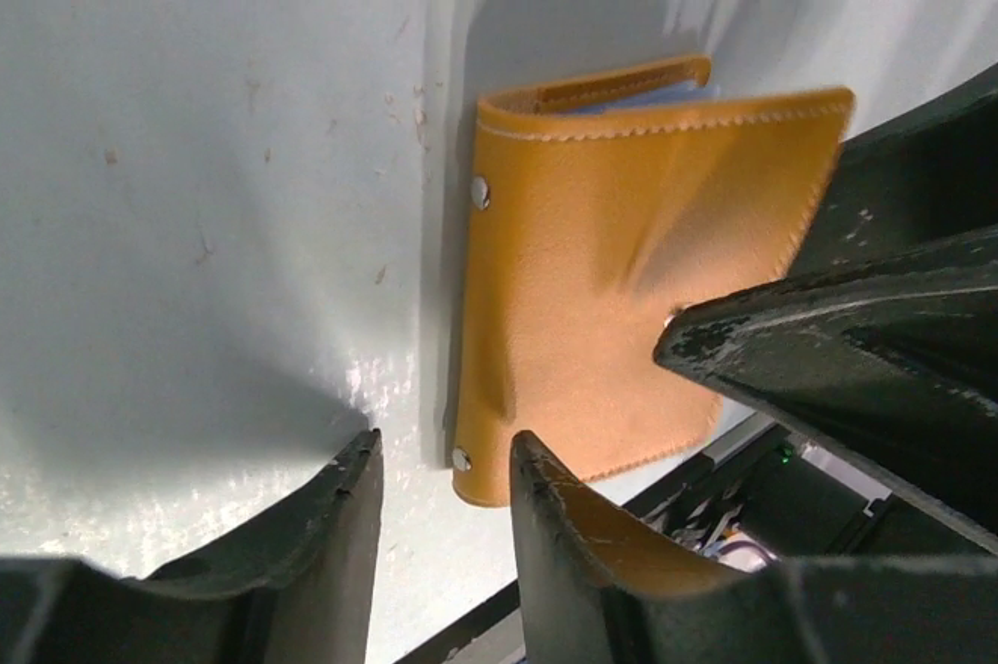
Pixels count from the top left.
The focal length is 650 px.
Along where the gripper points, the separation between its tips and the wallet seen at column 646, row 184 is 0.9 inches.
Measured left/right from the fingertips, the wallet seen at column 646, row 184 sits 1.5 inches right.
